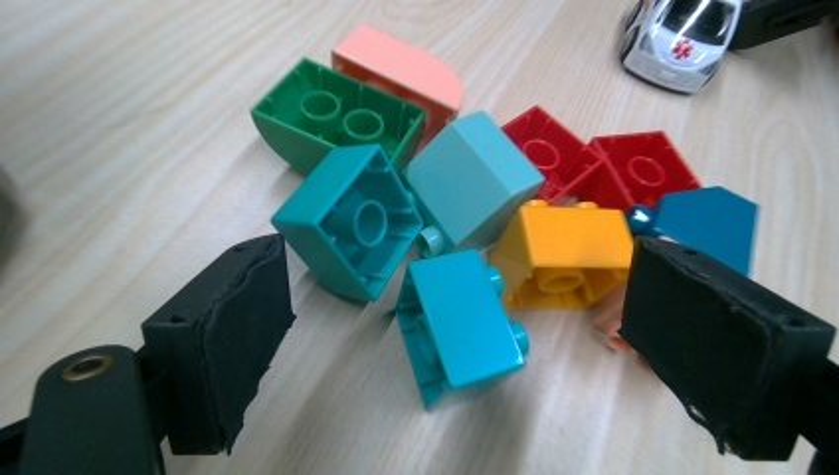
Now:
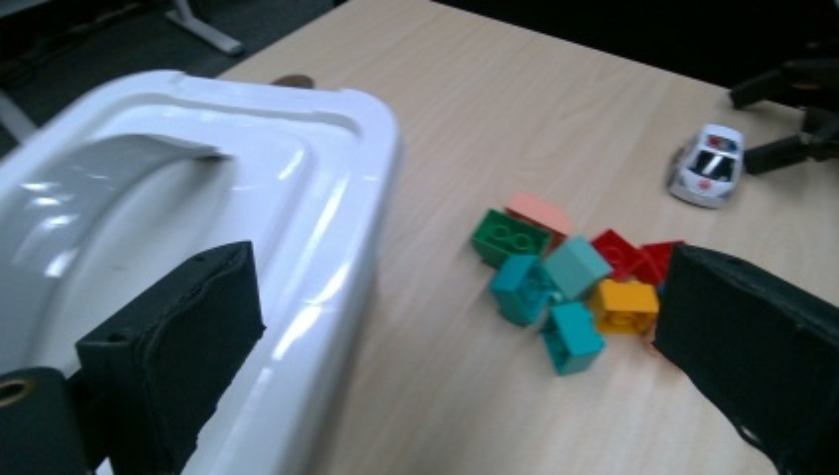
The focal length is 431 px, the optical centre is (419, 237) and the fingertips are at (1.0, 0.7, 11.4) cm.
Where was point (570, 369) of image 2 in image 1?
[451, 399]
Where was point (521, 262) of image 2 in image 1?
[349, 163]
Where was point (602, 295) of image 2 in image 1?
[525, 235]
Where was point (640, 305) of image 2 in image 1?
[595, 256]
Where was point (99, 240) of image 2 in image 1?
out of view
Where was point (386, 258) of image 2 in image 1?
[80, 159]
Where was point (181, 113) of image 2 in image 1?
out of view
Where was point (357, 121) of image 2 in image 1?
out of view
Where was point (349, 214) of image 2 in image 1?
out of view
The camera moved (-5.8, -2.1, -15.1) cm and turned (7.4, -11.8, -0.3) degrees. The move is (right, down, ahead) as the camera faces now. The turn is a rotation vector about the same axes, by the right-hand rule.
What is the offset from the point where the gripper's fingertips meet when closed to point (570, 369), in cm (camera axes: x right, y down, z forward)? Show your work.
In image 1: (451, 399)
Lens distortion: small
Without the rotation = (451, 399) rotated by (-7.4, 11.8, 0.3) degrees = (547, 475)
Disparity in y = 475 - 369 = 106 px
Pixels from centre = 475 - 237 = 238 px
Depth = (focal length * move down - pixels from centre * move ahead) / disparity = (431 * (-2.1) - 238 * (-15.1)) / 106 = (-905.1 - (-3593.8)) / 106 = 2688.7 / 106 = 25.4 cm
Right of the camera = (x - centre x) * depth / focal length = (570 - 419) * 25.4 / 431 = 8.9 cm
Down from the camera = (y - centre y) * depth / focal length = (369 - 237) * 25.4 / 431 = 7.8 cm
From the fingertips = (right, down, depth) - fingertips = (8.9, 7.8, 25.4) - (1.0, 0.7, 11.4) = (7.9, 7.1, 14.0) cm
Between the fingers? no
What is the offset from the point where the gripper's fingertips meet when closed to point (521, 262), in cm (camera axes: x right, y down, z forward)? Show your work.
In image 1: (349, 163)
Lens distortion: small
Without the rotation = (349, 163) rotated by (-7.4, 11.8, 0.3) degrees = (439, 220)
Disparity in x = 439 - 521 = -82 px
Pixels from centre = 439 - 419 = 20 px
Depth = (focal length * move right - pixels from centre * move ahead) / disparity = (431 * (-5.8) - 20 * (-15.1)) / (-82) = (-2499.8 - (-302)) / (-82) = -2197.8 / (-82) = 26.8 cm
Right of the camera = (x - centre x) * depth / focal length = (521 - 419) * 26.8 / 431 = 6.3 cm
Down from the camera = (y - centre y) * depth / focal length = (262 - 237) * 26.8 / 431 = 1.6 cm
From the fingertips = (right, down, depth) - fingertips = (6.3, 1.6, 26.8) - (1.0, 0.7, 11.4) = (5.3, 0.9, 15.4) cm
Between the fingers? no
